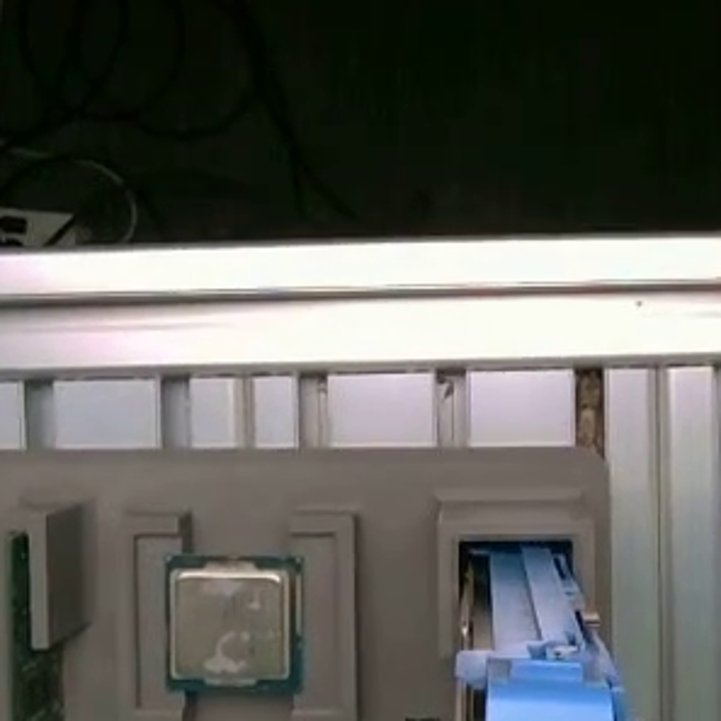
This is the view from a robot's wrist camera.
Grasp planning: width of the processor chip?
1.4 in
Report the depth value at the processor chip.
10.2 in
